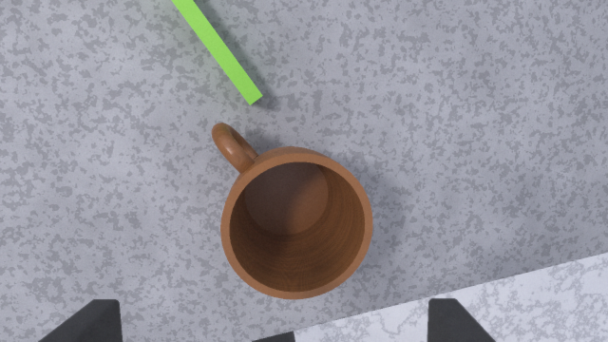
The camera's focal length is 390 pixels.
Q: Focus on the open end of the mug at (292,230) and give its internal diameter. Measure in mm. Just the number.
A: 70
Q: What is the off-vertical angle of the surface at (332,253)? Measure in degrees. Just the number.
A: 4
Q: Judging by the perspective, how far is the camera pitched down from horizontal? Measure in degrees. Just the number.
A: 77
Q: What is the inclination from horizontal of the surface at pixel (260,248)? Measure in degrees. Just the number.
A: 84
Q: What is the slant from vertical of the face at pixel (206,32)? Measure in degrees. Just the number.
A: 90
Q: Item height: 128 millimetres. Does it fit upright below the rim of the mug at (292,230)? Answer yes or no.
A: No
